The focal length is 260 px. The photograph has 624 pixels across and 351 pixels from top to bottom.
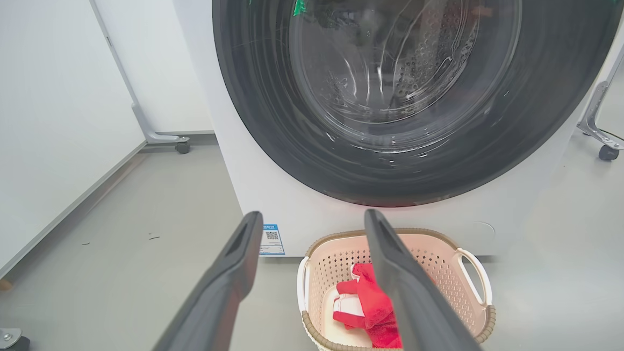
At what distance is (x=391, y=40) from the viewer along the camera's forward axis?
0.377 m

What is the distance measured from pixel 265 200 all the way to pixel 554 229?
0.711 metres

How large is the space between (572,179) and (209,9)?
107.2cm

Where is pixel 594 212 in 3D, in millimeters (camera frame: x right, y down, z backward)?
(758, 98, -677)

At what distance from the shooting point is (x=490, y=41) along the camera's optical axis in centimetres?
33.8

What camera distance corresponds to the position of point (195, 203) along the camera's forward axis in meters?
0.825

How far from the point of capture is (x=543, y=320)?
18.46 inches

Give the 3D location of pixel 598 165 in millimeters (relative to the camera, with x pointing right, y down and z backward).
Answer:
(949, -34, -832)

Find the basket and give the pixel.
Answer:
(470, 327)

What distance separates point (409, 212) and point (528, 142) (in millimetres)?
219

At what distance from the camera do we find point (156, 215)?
2.618ft

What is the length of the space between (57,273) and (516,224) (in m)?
1.068

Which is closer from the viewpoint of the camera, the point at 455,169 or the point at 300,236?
the point at 455,169

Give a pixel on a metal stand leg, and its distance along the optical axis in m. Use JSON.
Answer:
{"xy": [600, 133], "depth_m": 0.903}

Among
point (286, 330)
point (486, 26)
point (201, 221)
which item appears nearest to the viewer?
point (486, 26)

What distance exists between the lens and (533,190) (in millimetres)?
451

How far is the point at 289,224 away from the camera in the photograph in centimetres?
55.5

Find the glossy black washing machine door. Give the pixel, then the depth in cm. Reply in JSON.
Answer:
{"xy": [266, 117], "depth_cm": 38.1}

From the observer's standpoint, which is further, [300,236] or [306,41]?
[300,236]

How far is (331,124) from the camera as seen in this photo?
1.415 feet
